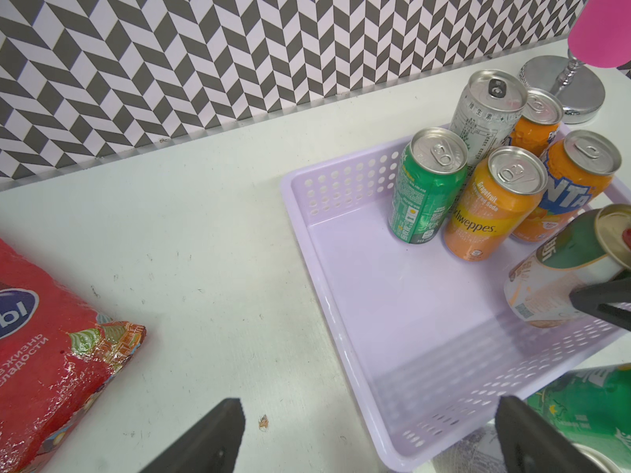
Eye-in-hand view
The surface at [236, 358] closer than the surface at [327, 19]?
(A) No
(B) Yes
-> B
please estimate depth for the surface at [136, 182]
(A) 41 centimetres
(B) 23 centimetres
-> A
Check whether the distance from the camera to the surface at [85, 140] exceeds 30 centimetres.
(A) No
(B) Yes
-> B
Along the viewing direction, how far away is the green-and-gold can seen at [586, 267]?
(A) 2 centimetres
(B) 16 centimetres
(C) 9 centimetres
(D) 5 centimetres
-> B
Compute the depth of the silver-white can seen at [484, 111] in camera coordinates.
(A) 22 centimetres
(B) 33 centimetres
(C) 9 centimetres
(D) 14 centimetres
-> A
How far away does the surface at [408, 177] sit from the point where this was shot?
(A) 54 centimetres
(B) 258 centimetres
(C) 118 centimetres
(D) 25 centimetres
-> D
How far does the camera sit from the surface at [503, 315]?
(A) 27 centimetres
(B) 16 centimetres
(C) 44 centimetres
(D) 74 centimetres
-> A
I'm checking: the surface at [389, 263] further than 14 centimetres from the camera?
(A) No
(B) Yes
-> B
